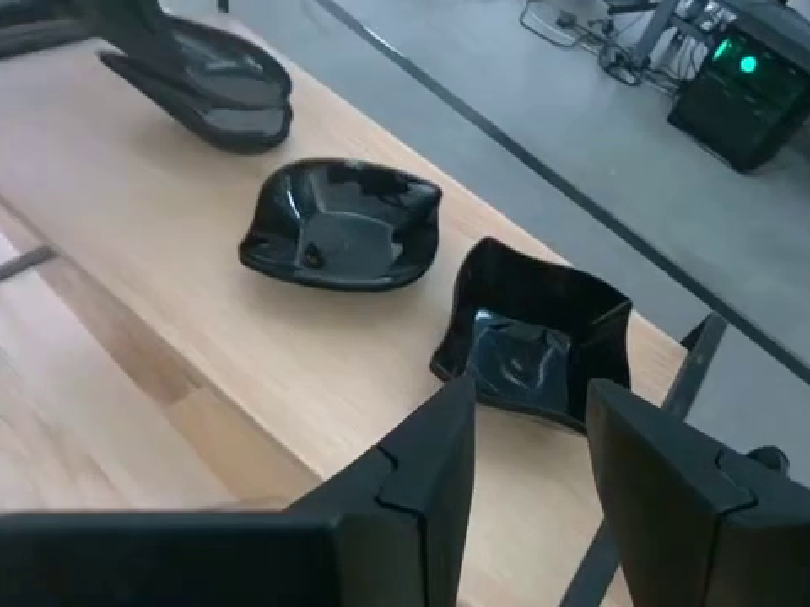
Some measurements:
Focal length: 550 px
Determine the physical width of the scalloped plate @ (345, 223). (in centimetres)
I'd say 9.0 centimeters.
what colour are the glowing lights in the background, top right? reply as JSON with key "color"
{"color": "green"}
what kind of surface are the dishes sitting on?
a light wooden tabletop
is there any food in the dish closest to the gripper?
No, that dish is empty.
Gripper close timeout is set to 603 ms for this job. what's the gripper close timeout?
603 ms
